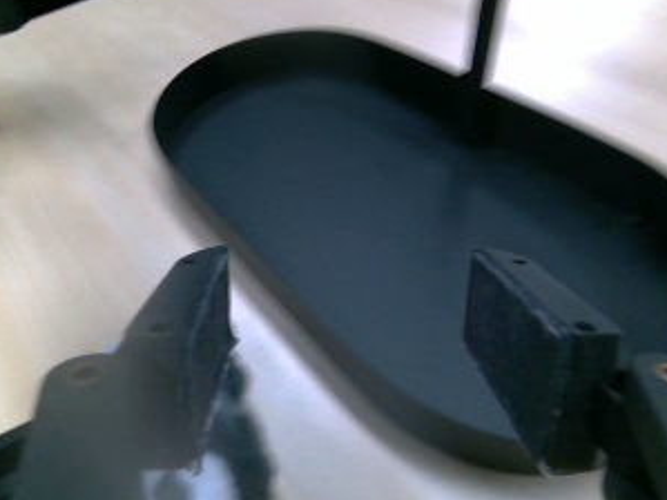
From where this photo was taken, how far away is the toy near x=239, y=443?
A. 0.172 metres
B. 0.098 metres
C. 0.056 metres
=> A
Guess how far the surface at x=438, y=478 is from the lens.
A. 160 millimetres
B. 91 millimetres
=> A
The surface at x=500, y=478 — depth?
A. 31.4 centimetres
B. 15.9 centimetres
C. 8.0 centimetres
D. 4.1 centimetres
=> B
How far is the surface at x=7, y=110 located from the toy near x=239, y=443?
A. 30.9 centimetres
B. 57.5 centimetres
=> A
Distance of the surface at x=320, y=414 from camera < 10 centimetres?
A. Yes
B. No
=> B
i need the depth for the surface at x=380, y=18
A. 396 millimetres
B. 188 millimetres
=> A
